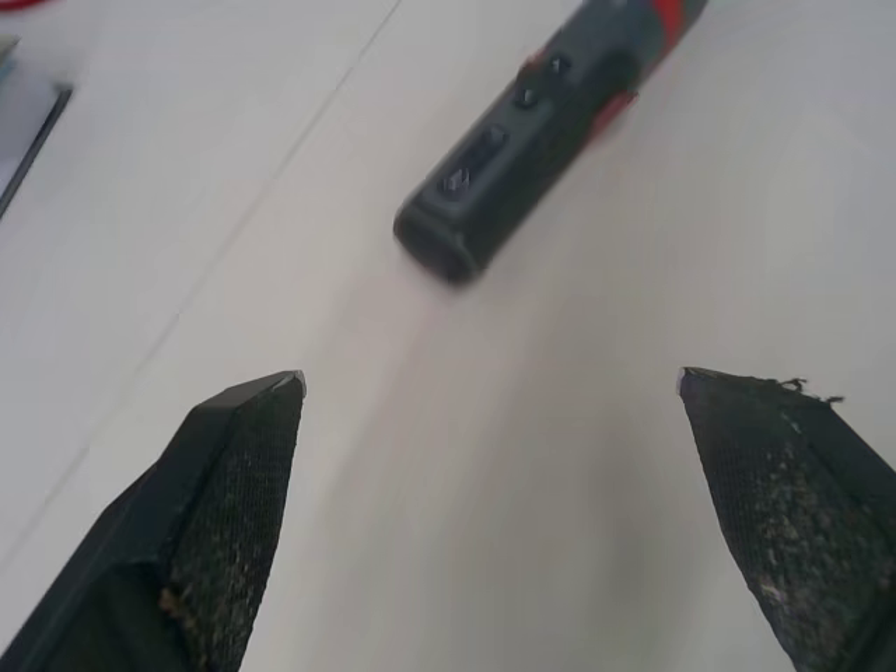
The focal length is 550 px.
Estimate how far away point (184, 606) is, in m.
0.058
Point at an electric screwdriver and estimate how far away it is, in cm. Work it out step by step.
Pixel: (567, 91)
Opposite edges: (510, 85), (582, 147)
Apparent size = √((582 - 510)² + (147 - 85)²) = 95 px
Physical size ≈ 3.2 cm
Distance from the camera = focal length × physical size / apparent size = 550 × 3.2 / 95 = 18.5 cm
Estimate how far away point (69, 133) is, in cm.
31.0
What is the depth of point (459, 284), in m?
0.199
